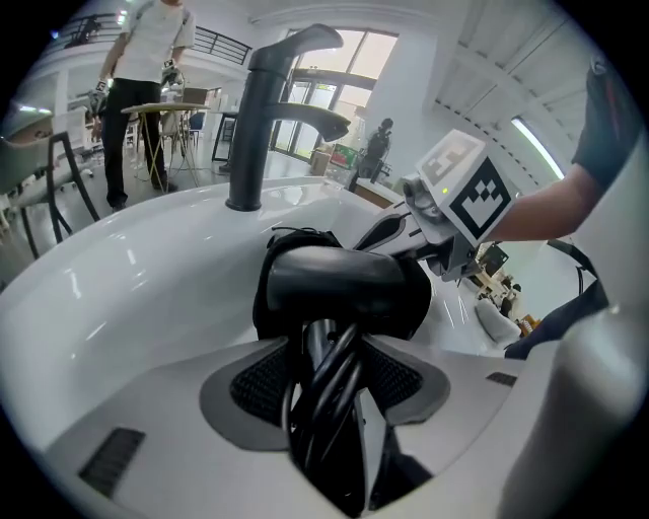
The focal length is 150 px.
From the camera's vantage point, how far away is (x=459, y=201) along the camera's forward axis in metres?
0.09

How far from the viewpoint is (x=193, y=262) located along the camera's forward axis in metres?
0.10

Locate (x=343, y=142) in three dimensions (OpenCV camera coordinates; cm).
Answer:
(5.2, -29.7, 31.8)

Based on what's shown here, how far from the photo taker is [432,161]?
0.369 ft

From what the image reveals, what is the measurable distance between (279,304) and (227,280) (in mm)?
75

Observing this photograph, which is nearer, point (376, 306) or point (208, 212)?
point (376, 306)

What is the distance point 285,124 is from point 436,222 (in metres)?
5.03

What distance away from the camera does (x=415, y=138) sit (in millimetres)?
2247

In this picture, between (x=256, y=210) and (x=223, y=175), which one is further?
(x=223, y=175)

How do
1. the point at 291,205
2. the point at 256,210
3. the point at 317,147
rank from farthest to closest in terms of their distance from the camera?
1. the point at 317,147
2. the point at 291,205
3. the point at 256,210

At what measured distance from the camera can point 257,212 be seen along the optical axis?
7.05 inches

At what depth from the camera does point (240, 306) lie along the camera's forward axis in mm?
167

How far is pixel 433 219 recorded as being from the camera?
4.65 inches

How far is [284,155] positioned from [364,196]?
383.7 cm

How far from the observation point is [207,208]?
14.6cm

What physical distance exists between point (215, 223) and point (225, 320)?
4.17 inches

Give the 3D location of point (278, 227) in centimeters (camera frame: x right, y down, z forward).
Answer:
(-5.6, -4.5, 19.1)

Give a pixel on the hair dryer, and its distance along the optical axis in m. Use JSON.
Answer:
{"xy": [340, 288], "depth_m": 0.104}
